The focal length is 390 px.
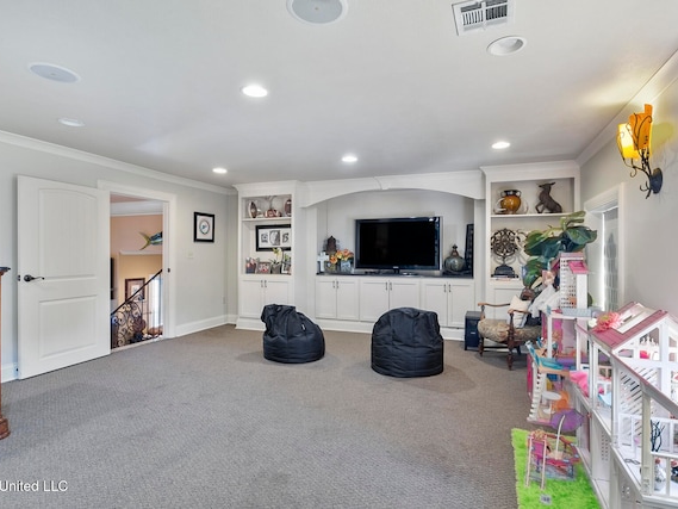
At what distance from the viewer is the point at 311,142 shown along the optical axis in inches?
150

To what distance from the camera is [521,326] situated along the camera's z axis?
417 cm

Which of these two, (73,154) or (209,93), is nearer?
(209,93)

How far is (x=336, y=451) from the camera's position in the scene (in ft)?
7.88

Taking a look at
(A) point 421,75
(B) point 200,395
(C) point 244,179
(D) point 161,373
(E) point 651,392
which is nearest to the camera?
(E) point 651,392

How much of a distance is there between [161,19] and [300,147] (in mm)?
2215

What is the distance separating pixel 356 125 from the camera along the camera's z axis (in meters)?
3.30

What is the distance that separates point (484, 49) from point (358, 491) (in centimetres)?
237

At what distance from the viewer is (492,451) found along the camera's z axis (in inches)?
94.2

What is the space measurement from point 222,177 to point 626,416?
16.8ft

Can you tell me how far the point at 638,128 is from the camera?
94.7 inches

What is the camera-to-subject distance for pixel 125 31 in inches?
74.8

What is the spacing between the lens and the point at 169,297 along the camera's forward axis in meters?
5.55

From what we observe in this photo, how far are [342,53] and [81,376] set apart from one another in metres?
3.79

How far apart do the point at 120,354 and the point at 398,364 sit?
3.23 meters

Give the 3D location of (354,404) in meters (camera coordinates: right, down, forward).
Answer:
(0.12, 1.19, 3.12)

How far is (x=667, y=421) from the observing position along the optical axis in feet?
4.98

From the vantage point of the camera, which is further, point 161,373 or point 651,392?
point 161,373

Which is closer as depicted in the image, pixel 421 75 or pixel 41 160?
pixel 421 75

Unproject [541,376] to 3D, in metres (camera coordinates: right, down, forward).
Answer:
(1.40, 0.84, 2.70)

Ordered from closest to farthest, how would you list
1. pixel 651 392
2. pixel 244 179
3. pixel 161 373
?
pixel 651 392 < pixel 161 373 < pixel 244 179

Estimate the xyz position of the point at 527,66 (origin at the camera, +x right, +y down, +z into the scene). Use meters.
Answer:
(1.07, -1.07, 2.23)

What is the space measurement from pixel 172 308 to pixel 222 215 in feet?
5.81
